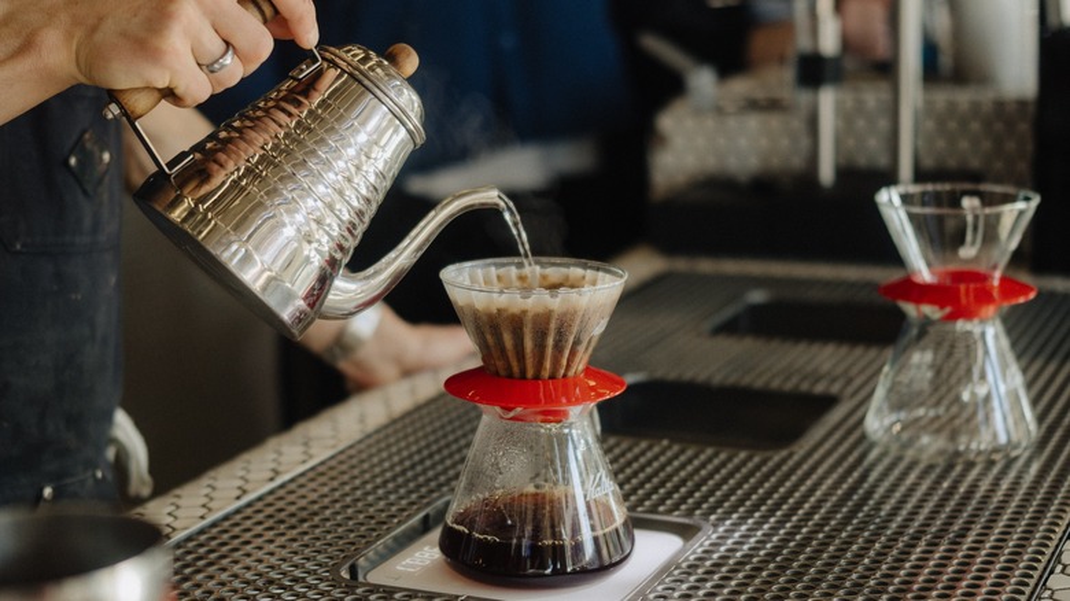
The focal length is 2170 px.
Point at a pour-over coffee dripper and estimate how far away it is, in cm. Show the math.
Location: (535, 423)
Edge pixels: (535, 261), (535, 579)
Size in pixels = 579 - 261 = 318 px
Real size ~ 19.9 cm
Depth = focal length * real size / size in pixels = 2170 * 19.9 / 318 = 135.8 cm
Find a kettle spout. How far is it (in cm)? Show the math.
Location: (410, 250)
Edge pixels: (320, 313), (501, 192)
Size in pixels = sqrt((501 - 320)**2 + (313 - 192)**2) = 218 px
Real size ~ 13.7 cm
Depth = focal length * real size / size in pixels = 2170 * 13.7 / 218 = 136.4 cm
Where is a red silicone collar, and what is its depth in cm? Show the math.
Location: (534, 389)
Edge pixels: (446, 390), (626, 386)
Size in pixels = sqrt((626 - 446)**2 + (390 - 386)**2) = 180 px
Real size ~ 11.1 cm
Depth = focal length * real size / size in pixels = 2170 * 11.1 / 180 = 133.8 cm
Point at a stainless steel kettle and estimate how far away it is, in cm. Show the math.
Location: (303, 187)
Edge pixels: (199, 261), (421, 107)
Size in pixels = sqrt((421 - 199)**2 + (261 - 107)**2) = 270 px
Real size ~ 16.1 cm
Depth = focal length * real size / size in pixels = 2170 * 16.1 / 270 = 129.4 cm
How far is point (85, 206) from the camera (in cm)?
171.6
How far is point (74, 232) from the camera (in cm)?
170.7
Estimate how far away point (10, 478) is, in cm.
169.9
